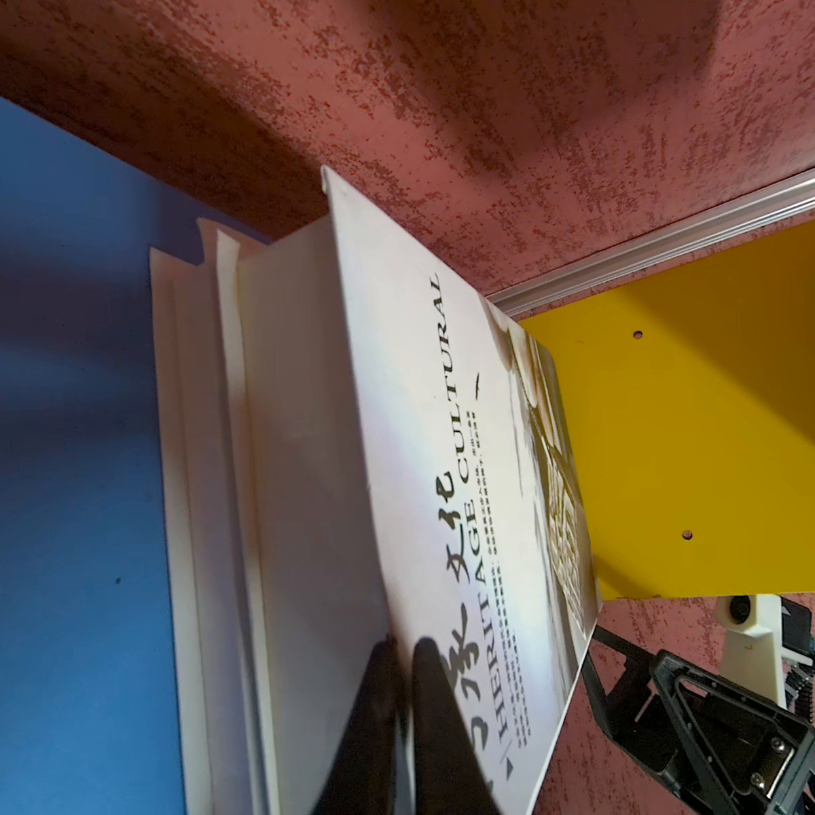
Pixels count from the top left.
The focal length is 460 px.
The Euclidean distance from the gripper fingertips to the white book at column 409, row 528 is 2.6 centimetres.
